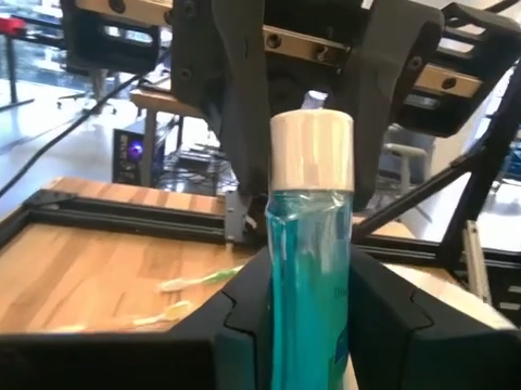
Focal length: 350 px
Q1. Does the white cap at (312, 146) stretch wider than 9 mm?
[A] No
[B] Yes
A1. B

